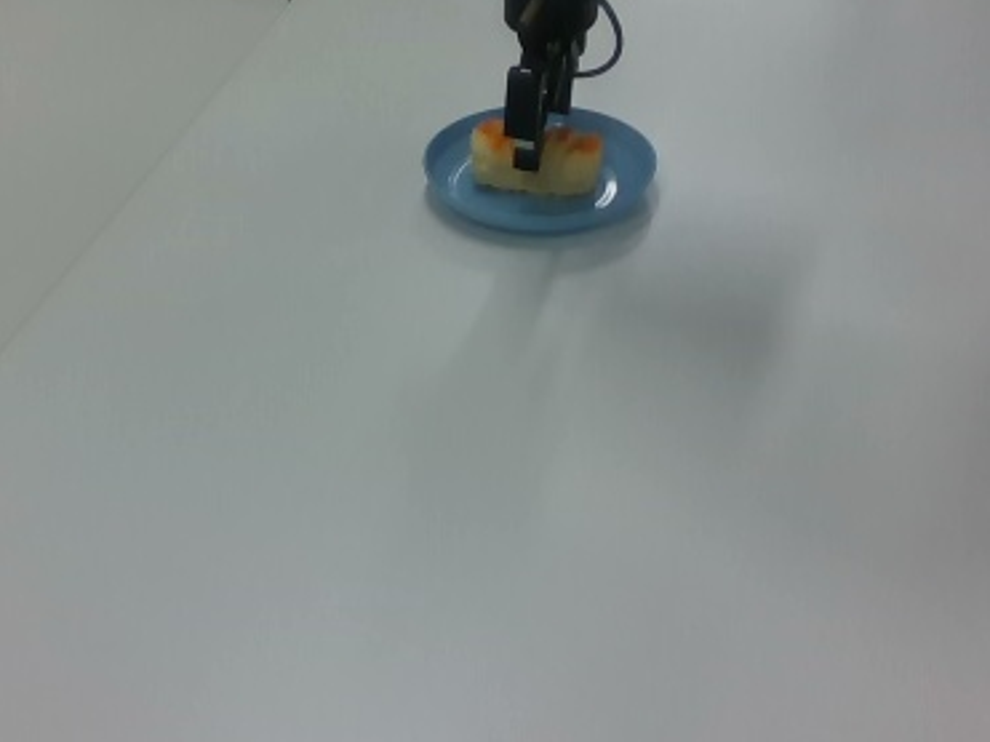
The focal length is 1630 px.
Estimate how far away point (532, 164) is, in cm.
133.4
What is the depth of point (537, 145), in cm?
132.8
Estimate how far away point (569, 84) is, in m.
1.388
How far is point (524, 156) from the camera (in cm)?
133.2
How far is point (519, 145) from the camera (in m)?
1.327
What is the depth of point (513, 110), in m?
1.289
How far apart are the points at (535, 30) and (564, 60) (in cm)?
4.3
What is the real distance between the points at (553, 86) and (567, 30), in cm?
5.1
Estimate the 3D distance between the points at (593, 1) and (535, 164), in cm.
14.1
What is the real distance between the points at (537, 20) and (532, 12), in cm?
0.8
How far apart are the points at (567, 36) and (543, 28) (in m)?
0.021
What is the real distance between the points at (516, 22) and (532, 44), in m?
0.021
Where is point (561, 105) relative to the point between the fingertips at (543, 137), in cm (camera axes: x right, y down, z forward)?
2.0, -3.1, 2.4
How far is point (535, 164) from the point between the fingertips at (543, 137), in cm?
5.2
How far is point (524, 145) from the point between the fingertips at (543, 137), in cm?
6.1
